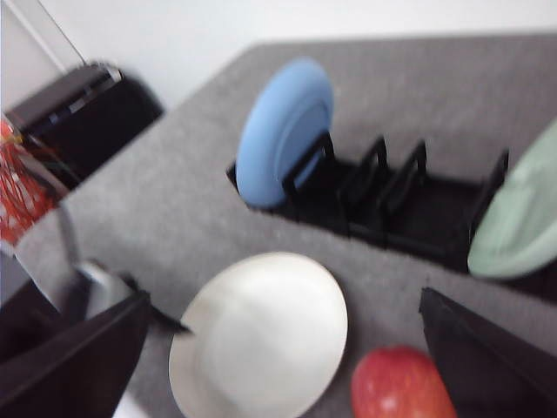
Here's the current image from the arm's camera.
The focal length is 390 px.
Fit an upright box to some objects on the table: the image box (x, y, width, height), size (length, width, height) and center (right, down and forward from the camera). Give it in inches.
black dish rack: [264, 132, 244, 141]; [10.1, 4.6, 2.9]; [4.6, -0.9, 18.5] in

